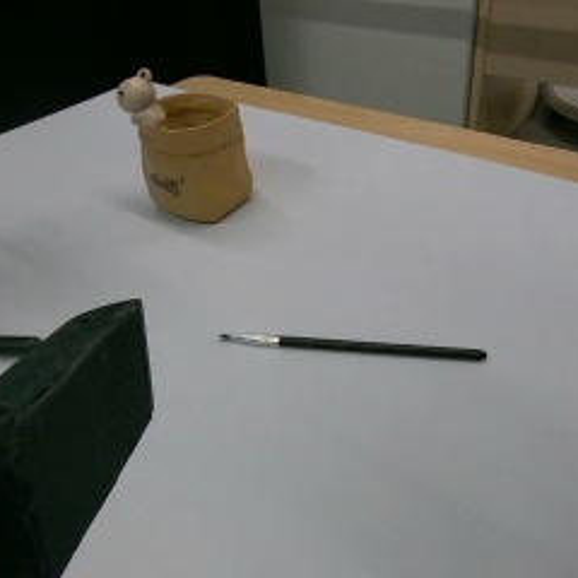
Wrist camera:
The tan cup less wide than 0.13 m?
Yes
